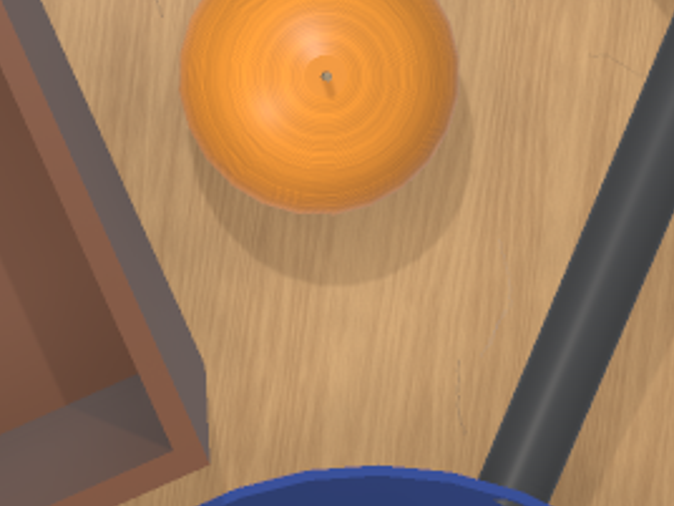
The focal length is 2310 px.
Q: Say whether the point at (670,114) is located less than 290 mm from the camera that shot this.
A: No.
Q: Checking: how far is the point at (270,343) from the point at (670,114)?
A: About 146 mm.
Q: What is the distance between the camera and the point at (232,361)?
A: Depth: 717 mm.
